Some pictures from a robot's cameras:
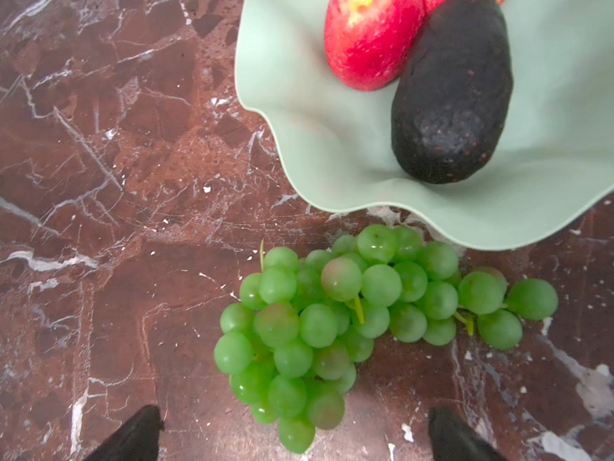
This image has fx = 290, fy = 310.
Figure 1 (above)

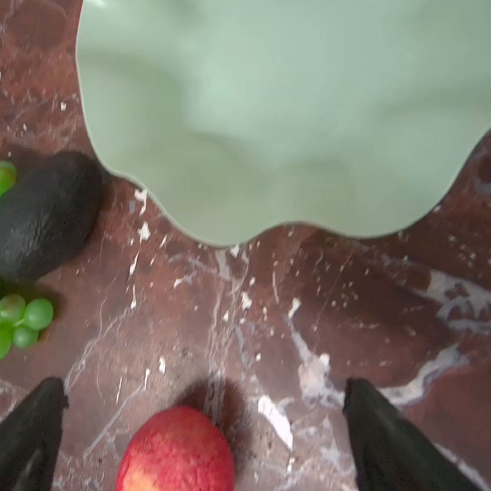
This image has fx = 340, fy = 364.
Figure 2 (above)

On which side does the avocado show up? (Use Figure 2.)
left
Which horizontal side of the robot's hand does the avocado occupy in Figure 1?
right
